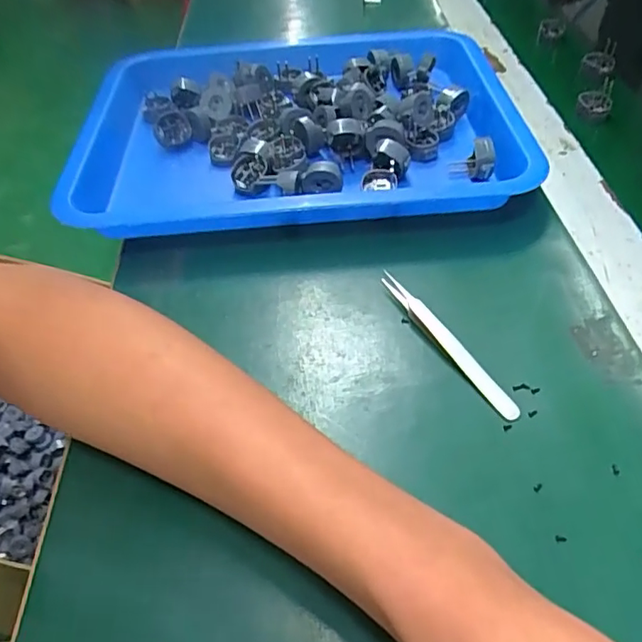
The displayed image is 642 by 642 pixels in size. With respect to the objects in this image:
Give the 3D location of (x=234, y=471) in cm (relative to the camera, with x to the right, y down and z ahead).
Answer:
(-3.2, 5.5, 20.1)

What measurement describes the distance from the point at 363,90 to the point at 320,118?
0.05m

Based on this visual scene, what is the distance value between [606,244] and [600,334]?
0.09 meters

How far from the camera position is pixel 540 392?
281mm

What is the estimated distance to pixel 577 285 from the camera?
325 mm

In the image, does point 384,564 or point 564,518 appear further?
point 564,518

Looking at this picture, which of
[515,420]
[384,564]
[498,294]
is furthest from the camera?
[498,294]

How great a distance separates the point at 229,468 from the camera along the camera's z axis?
0.20 metres

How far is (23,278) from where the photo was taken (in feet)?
0.87

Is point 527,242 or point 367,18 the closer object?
point 527,242

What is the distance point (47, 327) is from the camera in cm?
24.1

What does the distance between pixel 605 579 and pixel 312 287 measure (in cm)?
21.0

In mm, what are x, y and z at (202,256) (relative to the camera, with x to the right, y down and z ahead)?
(-79, -44, 371)

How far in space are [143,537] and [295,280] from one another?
171 mm

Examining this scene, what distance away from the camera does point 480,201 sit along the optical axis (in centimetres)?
37.5

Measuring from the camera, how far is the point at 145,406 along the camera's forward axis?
0.22m

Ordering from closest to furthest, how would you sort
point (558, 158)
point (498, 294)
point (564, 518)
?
point (564, 518) → point (498, 294) → point (558, 158)

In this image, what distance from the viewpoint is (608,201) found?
0.39 meters

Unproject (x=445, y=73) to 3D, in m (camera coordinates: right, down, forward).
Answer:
(0.114, -0.227, 0.508)

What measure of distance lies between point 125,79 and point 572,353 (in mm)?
455

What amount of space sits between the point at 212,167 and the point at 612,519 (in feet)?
1.16

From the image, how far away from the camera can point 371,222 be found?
383 mm

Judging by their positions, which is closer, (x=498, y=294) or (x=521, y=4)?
(x=498, y=294)
